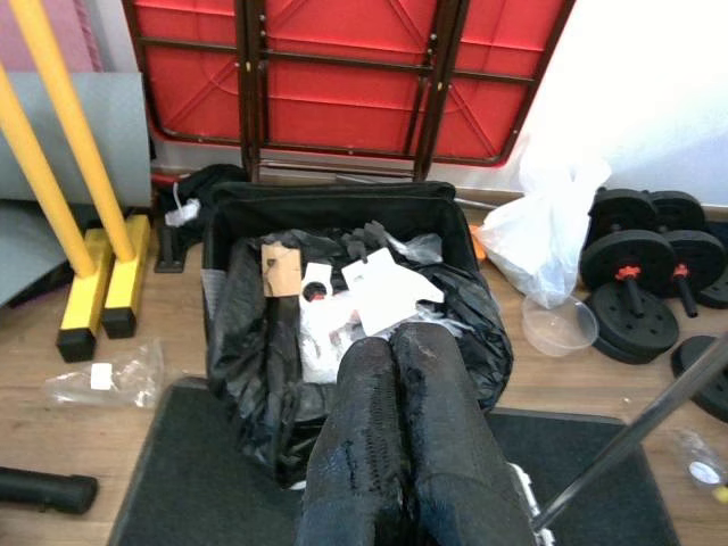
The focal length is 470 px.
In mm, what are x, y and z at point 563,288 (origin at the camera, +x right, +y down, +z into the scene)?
(455, 40, 1096)

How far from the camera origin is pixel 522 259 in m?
1.122

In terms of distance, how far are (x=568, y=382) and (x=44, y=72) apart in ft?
3.650

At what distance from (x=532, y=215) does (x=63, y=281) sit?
3.533 feet

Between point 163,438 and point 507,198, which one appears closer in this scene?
point 163,438

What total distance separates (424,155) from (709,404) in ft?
2.684

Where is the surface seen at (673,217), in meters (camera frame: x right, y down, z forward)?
(0.793, -0.141, 1.210)

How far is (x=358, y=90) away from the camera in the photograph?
99.0 centimetres

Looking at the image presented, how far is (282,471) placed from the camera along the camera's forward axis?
0.674 meters

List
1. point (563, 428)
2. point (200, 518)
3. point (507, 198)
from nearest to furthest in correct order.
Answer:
point (200, 518)
point (563, 428)
point (507, 198)

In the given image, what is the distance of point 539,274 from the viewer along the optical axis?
43.61 inches

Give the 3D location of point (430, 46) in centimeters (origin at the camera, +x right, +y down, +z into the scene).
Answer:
(11.6, -45.7, 92.8)

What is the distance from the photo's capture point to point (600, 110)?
1.142m

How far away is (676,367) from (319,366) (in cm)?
84.6

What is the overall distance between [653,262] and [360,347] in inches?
47.49

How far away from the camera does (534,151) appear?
3.680 feet

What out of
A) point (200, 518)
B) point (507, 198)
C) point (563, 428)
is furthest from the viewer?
point (507, 198)

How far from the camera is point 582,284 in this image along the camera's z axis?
1.190m

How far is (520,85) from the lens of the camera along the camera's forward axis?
3.342 ft

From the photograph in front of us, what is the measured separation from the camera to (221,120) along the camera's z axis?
3.336ft

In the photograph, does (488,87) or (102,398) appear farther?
(488,87)

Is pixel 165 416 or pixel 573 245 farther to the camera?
pixel 573 245

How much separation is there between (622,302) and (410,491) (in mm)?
1187
